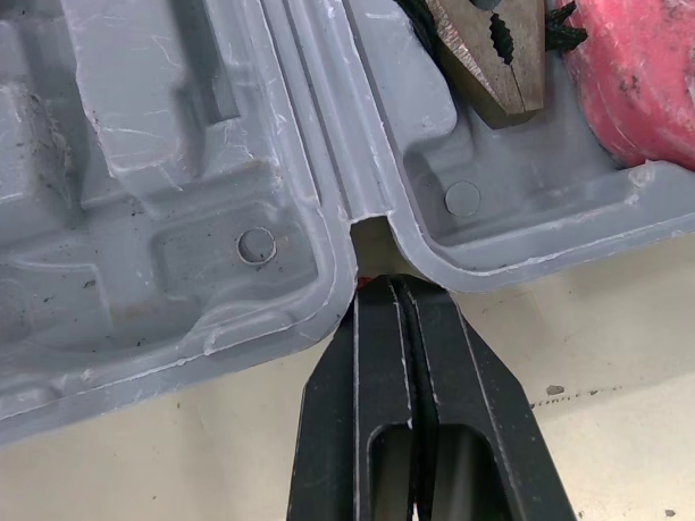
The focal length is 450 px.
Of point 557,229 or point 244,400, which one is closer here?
point 557,229

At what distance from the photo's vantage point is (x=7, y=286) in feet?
0.361

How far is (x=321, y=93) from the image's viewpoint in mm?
91

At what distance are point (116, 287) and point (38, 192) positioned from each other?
1.08 inches

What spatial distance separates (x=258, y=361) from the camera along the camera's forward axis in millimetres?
82

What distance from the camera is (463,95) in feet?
0.348

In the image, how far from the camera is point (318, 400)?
0.063m

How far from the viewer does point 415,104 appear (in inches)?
3.78

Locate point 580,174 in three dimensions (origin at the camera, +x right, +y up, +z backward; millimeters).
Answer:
(60, 22, -113)

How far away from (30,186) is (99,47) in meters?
0.035

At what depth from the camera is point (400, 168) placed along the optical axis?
0.293ft

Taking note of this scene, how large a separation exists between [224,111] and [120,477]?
0.098 metres

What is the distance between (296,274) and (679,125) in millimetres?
86

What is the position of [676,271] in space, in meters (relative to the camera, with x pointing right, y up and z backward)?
(0.090, -0.003, -0.120)

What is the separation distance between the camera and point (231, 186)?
11.1 cm

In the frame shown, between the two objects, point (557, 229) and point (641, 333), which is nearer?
point (557, 229)

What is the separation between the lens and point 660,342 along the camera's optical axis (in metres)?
0.119

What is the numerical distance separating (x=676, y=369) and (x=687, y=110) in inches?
2.81

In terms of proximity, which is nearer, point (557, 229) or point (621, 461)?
point (557, 229)

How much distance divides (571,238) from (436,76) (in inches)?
1.76

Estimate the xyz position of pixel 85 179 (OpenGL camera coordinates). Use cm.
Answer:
(-6.5, 2.0, -11.1)
